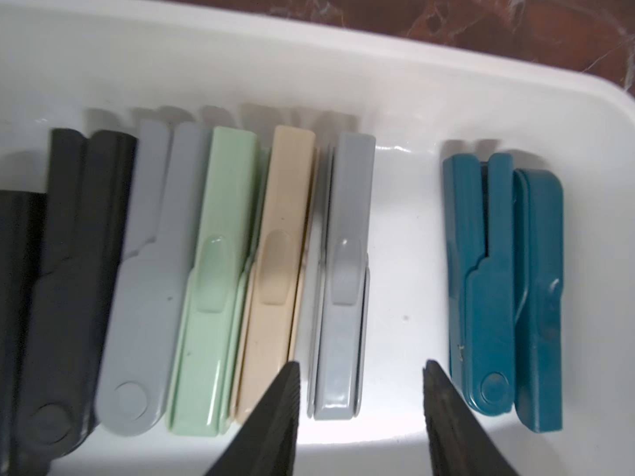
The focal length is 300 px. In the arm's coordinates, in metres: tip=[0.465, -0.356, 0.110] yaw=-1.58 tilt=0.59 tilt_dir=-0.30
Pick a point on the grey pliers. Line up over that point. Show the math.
Grey pliers: pixel (344, 268)
Spot straight below the gripper: (340, 329)
Gap right in the picture: about 0.002 m
Gap up in the picture: about 0.028 m
Picture right, in the arm's axes = (cos(yaw), sin(yaw)) = (cos(-1.58), sin(-1.58)) = (-0.009, -1.000)
Picture up, in the arm's axes = (-sin(yaw), cos(yaw)) = (1.000, -0.009)
Move = gap right * picture right + gap up * picture up = 0.002 * (-0.009, -1.000) + 0.028 * (1.000, -0.009) = (0.028, -0.002) m
Goal = tip + move = (0.465, -0.356) + (0.028, -0.002) = (0.493, -0.358) m
Distance to move = sqrt(0.028^2 + (-0.002)^2) = 0.028 m
Lined up already (within 0.02 m)? 0.028 >= 0.02, so no
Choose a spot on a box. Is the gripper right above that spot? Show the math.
Box: pixel (533, 82)
Spot straight below the gripper: (340, 329)
Gap right in the picture: about 0.087 m
Gap up in the picture: about 0.112 m
Picture right, in the arm's axes = (cos(yaw), sin(yaw)) = (cos(-1.58), sin(-1.58)) = (-0.009, -1.000)
Picture up, in the arm's axes = (-sin(yaw), cos(yaw)) = (1.000, -0.009)
Move = gap right * picture right + gap up * picture up = 0.087 * (-0.009, -1.000) + 0.112 * (1.000, -0.009) = (0.111, -0.088) m
Goal = tip + move = (0.465, -0.356) + (0.111, -0.088) = (0.576, -0.444) m
Distance to move = sqrt(0.111^2 + (-0.088)^2) = 0.142 m
Lined up (within 0.02 m)? 0.142 >= 0.02, so no
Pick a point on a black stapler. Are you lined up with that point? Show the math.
Black stapler: pixel (74, 268)
Spot straight below the gripper: (340, 329)
Gap right in the picture: about -0.122 m
Gap up in the picture: about 0.030 m
Picture right, in the arm's axes = (cos(yaw), sin(yaw)) = (cos(-1.58), sin(-1.58)) = (-0.009, -1.000)
Picture up, in the arm's axes = (-sin(yaw), cos(yaw)) = (1.000, -0.009)
Move = gap right * picture right + gap up * picture up = -0.122 * (-0.009, -1.000) + 0.030 * (1.000, -0.009) = (0.031, 0.122) m
Goal = tip + move = (0.465, -0.356) + (0.031, 0.122) = (0.496, -0.234) m
Distance to move = sqrt(0.031^2 + 0.122^2) = 0.126 m
Lined up (within 0.02 m)? 0.126 >= 0.02, so no
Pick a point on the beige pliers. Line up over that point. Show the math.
Beige pliers: pixel (277, 268)
Spot straight below the gripper: (340, 329)
Gap right in the picture: about -0.031 m
Gap up in the picture: about 0.029 m
Picture right, in the arm's axes = (cos(yaw), sin(yaw)) = (cos(-1.58), sin(-1.58)) = (-0.009, -1.000)
Picture up, in the arm's axes = (-sin(yaw), cos(yaw)) = (1.000, -0.009)
Move = gap right * picture right + gap up * picture up = -0.031 * (-0.009, -1.000) + 0.029 * (1.000, -0.009) = (0.029, 0.031) m
Goal = tip + move = (0.465, -0.356) + (0.029, 0.031) = (0.494, -0.325) m
Distance to move = sqrt(0.029^2 + 0.031^2) = 0.042 m
Lined up already (within 0.02 m)? 0.042 >= 0.02, so no
